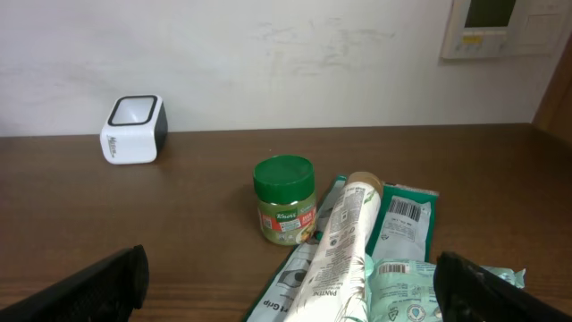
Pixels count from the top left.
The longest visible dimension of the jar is 4 inches.
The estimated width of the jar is 2 inches.
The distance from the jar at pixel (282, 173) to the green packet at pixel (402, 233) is 6 inches.
